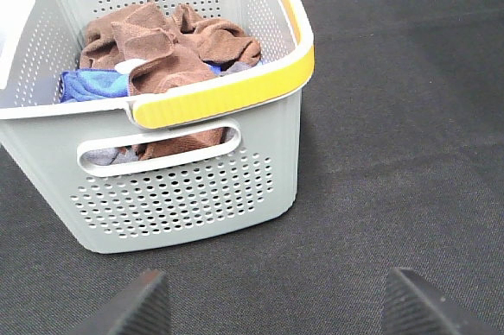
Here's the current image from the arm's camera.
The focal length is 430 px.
Relative to the end effector, the blue cloth at (x=91, y=82) falls on the left.
Depth-wise, along the approach, the blue cloth at (x=91, y=82) lies in front of the fingers by 0.400m.
In the gripper frame, the blue cloth at (x=91, y=82)'s up/down displacement from the approach line is 0.012m up.
